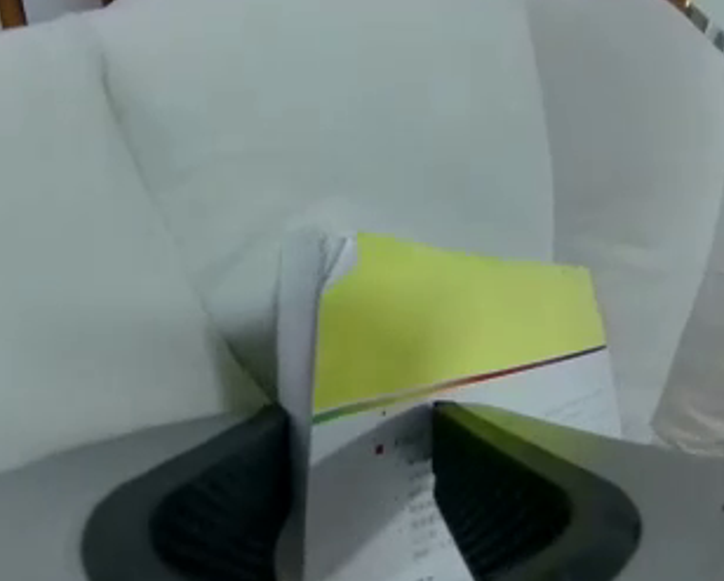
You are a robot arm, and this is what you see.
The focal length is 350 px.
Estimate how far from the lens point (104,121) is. approximately 78 millimeters
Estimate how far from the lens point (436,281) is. approximately 117 millimeters
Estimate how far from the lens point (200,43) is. approximately 96 millimeters
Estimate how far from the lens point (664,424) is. approximately 245 millimeters
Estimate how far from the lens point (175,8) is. approximately 94 millimeters
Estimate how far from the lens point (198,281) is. approximately 97 millimeters
